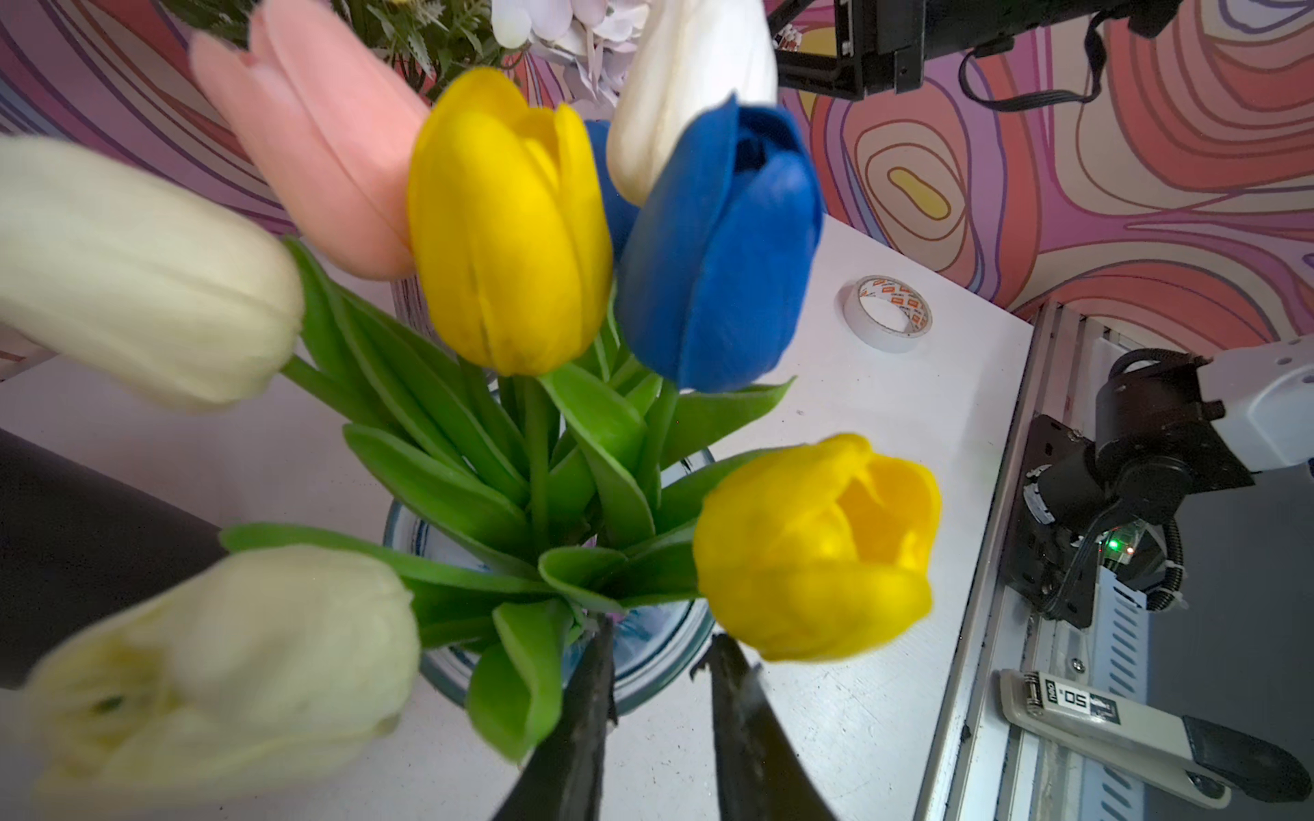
Prompt: Distance from the yellow tulip at pixel <814, 534> to the blue tulip at pixel <714, 266>? Report lengths in millimeters.
Response: 36 mm.

Prompt: For the yellow tulip at pixel <814, 534>, is its width over 20 mm? Yes or no?
Response: Yes.

Prompt: Which has the larger depth value, the yellow tulip at pixel <814, 534> or the tape roll at pixel <869, 300>?
Response: The tape roll.

